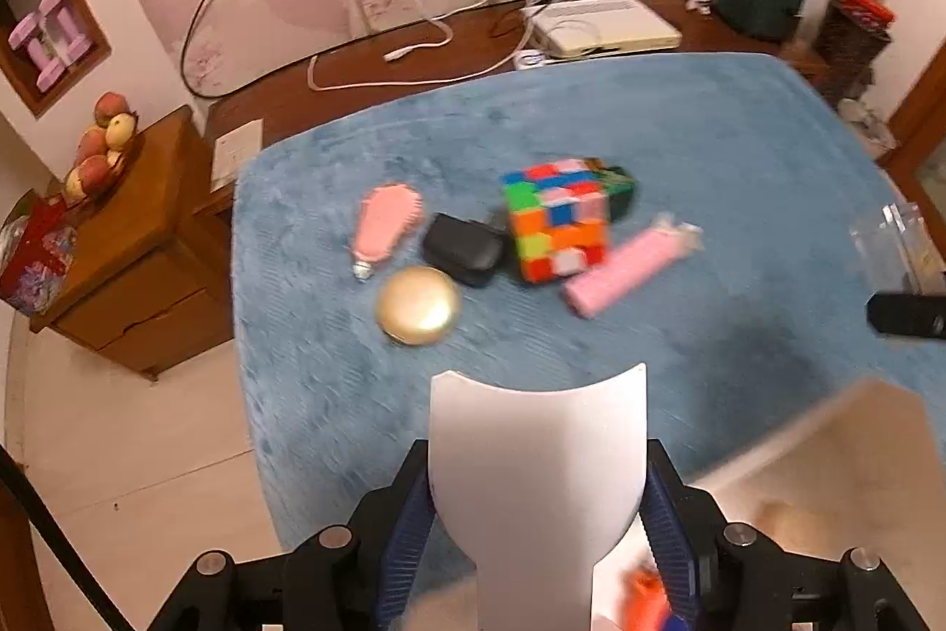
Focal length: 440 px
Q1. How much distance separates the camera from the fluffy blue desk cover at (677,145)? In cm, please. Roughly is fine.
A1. 36cm

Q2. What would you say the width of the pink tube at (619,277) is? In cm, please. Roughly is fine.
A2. 3cm

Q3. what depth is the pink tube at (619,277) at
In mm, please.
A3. 286mm

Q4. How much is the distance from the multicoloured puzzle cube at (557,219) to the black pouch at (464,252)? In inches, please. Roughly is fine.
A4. 3in

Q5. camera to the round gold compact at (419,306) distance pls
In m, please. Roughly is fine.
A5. 0.27m

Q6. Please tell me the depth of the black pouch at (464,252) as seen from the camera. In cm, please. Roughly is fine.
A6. 28cm

